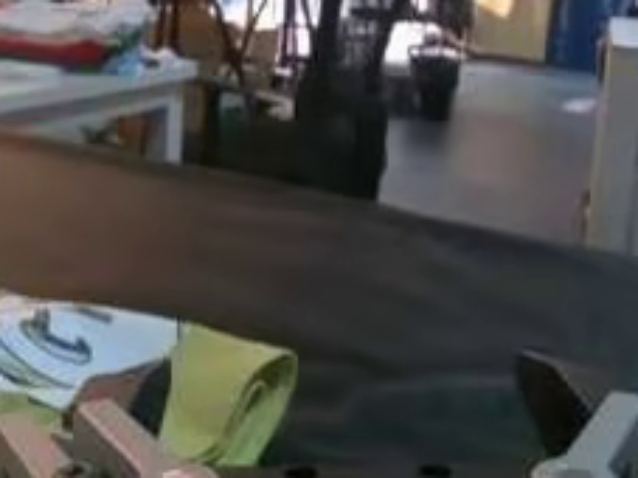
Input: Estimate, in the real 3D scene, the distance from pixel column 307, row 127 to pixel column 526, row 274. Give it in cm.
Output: approximately 154.7 cm
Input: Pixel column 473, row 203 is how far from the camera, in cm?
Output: approximately 363.7 cm
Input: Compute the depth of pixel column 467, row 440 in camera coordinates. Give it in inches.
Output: approximately 16.4 in
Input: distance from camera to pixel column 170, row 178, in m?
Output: approximately 0.769 m
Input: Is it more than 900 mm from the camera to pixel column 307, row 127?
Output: yes
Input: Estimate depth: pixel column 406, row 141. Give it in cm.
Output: approximately 455.1 cm
